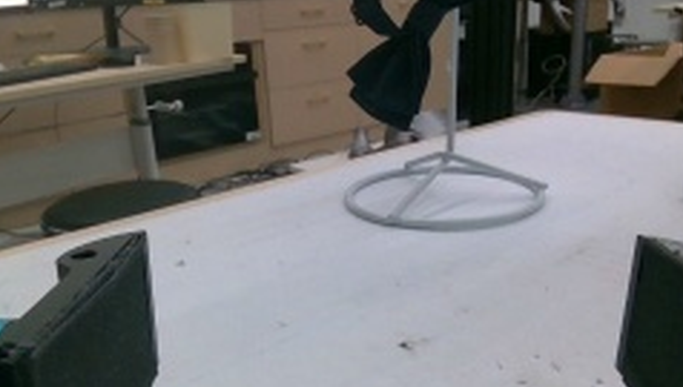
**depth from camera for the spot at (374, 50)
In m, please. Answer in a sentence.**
The spot at (374, 50) has a depth from the camera of 0.347 meters.

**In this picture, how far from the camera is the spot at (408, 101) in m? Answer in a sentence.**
The spot at (408, 101) is at a depth of 0.346 meters.

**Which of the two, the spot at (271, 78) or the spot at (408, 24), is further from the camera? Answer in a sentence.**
For the spot at (271, 78) versus the spot at (408, 24), the deeper object is the spot at (271, 78).

